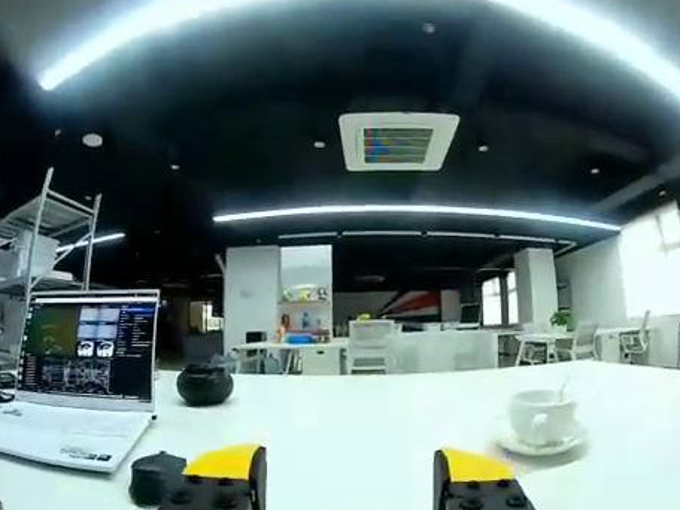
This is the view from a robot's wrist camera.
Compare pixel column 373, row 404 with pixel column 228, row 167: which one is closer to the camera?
pixel column 373, row 404
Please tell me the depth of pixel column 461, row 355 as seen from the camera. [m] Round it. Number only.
1.1
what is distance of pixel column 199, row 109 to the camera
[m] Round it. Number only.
2.2
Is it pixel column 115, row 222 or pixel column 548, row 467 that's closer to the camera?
pixel column 548, row 467
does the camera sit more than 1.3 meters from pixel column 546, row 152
yes
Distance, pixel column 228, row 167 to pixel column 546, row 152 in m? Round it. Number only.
3.3
